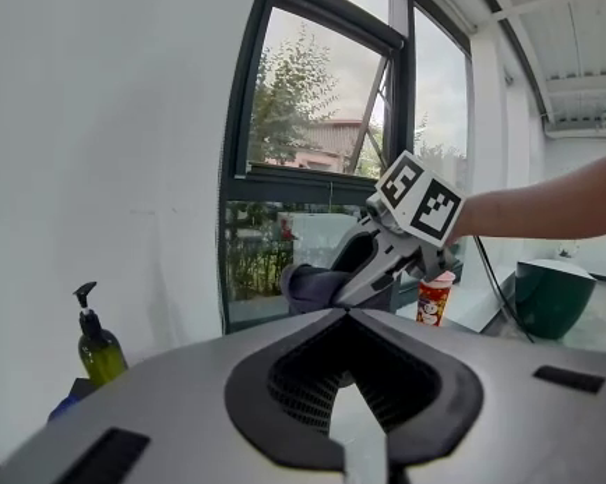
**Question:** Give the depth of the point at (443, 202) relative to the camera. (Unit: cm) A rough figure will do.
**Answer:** 18cm

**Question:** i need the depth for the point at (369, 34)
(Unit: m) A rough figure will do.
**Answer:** 0.65m

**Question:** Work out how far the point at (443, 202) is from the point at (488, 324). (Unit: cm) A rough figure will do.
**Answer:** 198cm

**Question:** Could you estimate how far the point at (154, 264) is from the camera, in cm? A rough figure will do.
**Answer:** 36cm

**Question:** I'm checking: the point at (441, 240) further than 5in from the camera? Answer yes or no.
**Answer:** yes

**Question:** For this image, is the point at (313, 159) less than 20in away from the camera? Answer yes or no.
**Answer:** no

